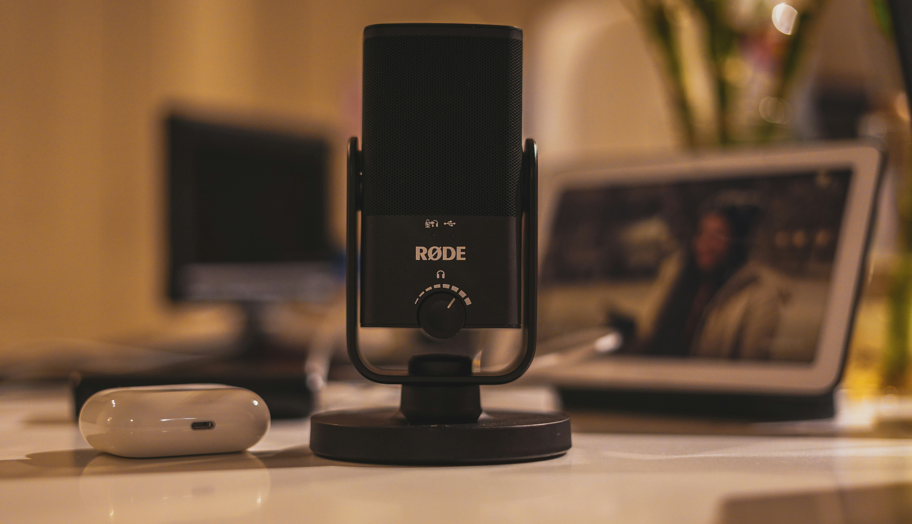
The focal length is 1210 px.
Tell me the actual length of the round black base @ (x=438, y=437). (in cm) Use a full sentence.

In the real world, the longest dimension of the round black base @ (x=438, y=437) is about 8.3 centimeters.

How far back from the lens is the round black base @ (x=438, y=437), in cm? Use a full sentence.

The round black base @ (x=438, y=437) appears at a camera distance of 38.6 centimeters.

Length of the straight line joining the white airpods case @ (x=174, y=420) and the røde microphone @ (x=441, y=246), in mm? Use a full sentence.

The Euclidean distance from the white airpods case @ (x=174, y=420) to the røde microphone @ (x=441, y=246) measures 106 millimeters.

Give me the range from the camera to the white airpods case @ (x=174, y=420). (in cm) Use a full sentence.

The camera is separated from the white airpods case @ (x=174, y=420) by 40.3 centimeters.

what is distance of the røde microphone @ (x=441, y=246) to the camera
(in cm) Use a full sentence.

Along the camera's viewing axis, the røde microphone @ (x=441, y=246) is 39.7 centimeters out.

